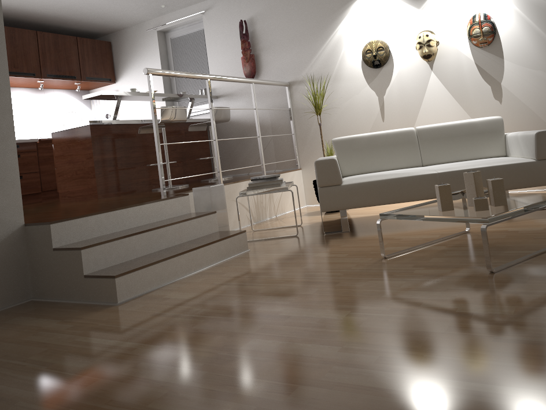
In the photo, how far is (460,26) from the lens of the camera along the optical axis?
4.83 metres

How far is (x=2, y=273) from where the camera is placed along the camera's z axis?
300cm

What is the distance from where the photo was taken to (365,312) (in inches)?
82.8

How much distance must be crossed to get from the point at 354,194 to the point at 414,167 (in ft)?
2.71

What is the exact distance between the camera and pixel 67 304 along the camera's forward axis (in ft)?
9.57

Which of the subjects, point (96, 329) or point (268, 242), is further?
point (268, 242)

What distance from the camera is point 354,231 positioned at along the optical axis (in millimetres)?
3962

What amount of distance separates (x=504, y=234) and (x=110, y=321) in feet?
7.54

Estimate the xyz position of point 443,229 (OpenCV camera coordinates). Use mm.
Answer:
(1172, 163, 3554)

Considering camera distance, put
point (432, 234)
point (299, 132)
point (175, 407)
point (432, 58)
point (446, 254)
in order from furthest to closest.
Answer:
1. point (299, 132)
2. point (432, 58)
3. point (432, 234)
4. point (446, 254)
5. point (175, 407)

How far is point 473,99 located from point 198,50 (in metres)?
3.70

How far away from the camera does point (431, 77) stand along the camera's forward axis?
16.6 feet

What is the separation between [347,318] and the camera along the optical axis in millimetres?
2066

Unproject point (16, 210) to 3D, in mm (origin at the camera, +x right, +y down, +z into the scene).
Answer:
(-1530, 29, 3065)

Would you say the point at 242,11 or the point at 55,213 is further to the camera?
the point at 242,11

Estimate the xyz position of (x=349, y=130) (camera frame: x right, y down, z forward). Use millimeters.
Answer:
(856, -832, 5641)

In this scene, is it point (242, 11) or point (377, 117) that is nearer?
point (377, 117)

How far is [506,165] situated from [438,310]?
2059 millimetres

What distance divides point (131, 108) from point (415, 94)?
4218mm

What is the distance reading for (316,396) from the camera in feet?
4.87

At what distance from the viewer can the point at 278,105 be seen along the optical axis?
6.07m

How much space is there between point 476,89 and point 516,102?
382 millimetres

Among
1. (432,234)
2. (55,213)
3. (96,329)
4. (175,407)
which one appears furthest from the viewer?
(55,213)
